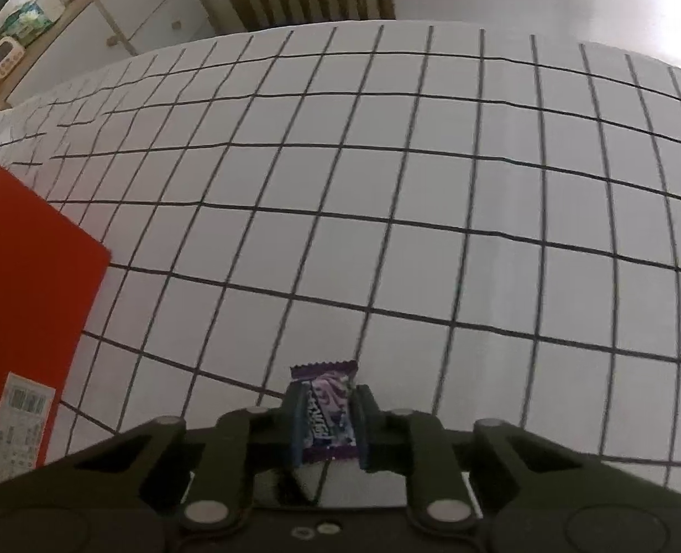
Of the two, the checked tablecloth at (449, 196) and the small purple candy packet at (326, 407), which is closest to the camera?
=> the small purple candy packet
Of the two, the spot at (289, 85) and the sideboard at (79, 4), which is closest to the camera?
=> the spot at (289, 85)
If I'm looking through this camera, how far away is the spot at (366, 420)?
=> ~10.1 cm
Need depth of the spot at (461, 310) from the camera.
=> ~17.4 cm
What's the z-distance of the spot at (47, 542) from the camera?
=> ~3.8 cm
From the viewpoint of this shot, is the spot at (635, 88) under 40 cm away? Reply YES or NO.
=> YES
